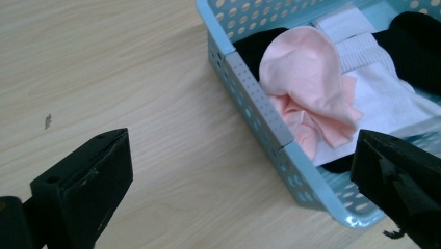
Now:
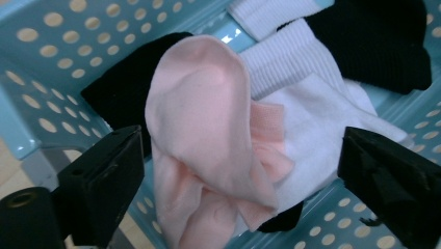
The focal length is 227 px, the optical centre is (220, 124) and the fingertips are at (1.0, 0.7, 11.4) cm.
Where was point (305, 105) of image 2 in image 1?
[370, 83]
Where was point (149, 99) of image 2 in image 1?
[262, 62]
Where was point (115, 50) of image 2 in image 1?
[242, 31]
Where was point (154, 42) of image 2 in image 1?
[265, 31]
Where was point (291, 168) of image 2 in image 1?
[361, 117]
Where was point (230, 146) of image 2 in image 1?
[325, 90]
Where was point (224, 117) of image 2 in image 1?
[319, 75]
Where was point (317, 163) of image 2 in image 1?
[376, 125]
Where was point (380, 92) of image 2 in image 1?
[424, 93]
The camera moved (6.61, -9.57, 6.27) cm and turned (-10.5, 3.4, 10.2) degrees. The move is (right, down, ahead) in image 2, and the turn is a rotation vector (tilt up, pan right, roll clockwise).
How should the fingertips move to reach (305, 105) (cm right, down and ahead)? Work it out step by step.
Match in image 1: (370, 83)
Lens distortion: small
Without the rotation = (370, 83) rotated by (10.5, -3.4, -10.2) degrees = (346, 15)
Disparity in y = 15 - 105 = -90 px
Pixels from centre = 15 - 124 = -109 px
Depth = (focal length * move down - pixels from centre * move ahead) / disparity = (227 * (-9.57) - (-109) * 6.27) / (-90) = (-2172.39 - (-683.43)) / (-90) = -1488.96 / (-90) = 16.5 cm
Right of the camera = (x - centre x) * depth / focal length = (305 - 220) * 16.5 / 227 = 6.2 cm
Down from the camera = (y - centre y) * depth / focal length = (105 - 124) * 16.5 / 227 = -1.4 cm
Offset = (right, down, depth) - fingertips = (6.2, -1.4, 16.5) - (1.0, 0.7, 11.4) = (5.2, -2.1, 5.1) cm
Is that point where the fingertips would close? no
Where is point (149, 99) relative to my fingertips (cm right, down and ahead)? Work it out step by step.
Match in image 1: (262, 62)
Lens distortion: small
Without the rotation = (262, 62) rotated by (10.5, -3.4, -10.2) degrees = (235, 9)
Disparity in y = 9 - 99 = -90 px
Pixels from centre = 9 - 124 = -115 px
Depth = (focal length * move down - pixels from centre * move ahead) / disparity = (227 * (-9.57) - (-115) * 6.27) / (-90) = (-2172.39 - (-721.05)) / (-90) = -1451.34 / (-90) = 16.1 cm
Right of the camera = (x - centre x) * depth / focal length = (149 - 220) * 16.1 / 227 = -5.0 cm
Down from the camera = (y - centre y) * depth / focal length = (99 - 124) * 16.1 / 227 = -1.8 cm
Offset = (right, down, depth) - fingertips = (-5.0, -1.8, 16.1) - (1.0, 0.7, 11.4) = (-6.0, -2.5, 4.7) cm
Is that point where the fingertips would close? no
